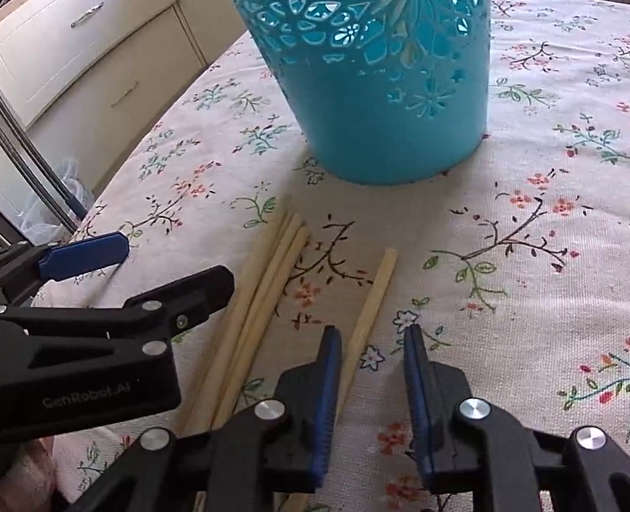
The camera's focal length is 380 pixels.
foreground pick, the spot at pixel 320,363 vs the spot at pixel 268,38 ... spot at pixel 320,363
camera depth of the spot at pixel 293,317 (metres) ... 0.150
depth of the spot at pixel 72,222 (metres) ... 0.611
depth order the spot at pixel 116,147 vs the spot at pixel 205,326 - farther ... spot at pixel 116,147
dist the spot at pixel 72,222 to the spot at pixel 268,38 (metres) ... 0.658
